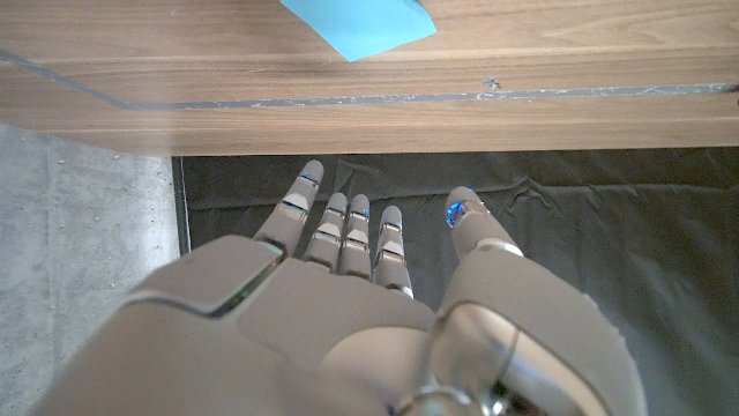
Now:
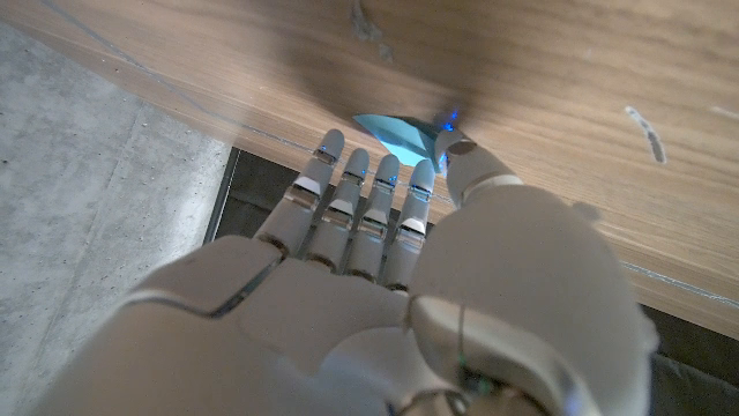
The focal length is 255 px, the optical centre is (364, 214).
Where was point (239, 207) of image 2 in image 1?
[204, 217]
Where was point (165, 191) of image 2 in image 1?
[117, 228]
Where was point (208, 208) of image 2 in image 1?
[172, 233]
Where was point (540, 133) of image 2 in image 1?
out of view
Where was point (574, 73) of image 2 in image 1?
out of view
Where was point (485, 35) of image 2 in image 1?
out of view
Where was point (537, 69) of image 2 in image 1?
out of view
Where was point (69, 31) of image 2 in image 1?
out of view
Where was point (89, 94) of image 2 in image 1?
out of view
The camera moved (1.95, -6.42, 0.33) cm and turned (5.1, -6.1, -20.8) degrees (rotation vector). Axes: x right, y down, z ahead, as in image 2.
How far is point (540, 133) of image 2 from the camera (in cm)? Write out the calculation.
Match in image 1: out of view, so can't triangulate
Estimated depth ≈ 13.0 cm
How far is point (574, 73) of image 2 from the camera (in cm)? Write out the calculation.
Match in image 1: out of view, so can't triangulate
Estimated depth ≈ 8.9 cm
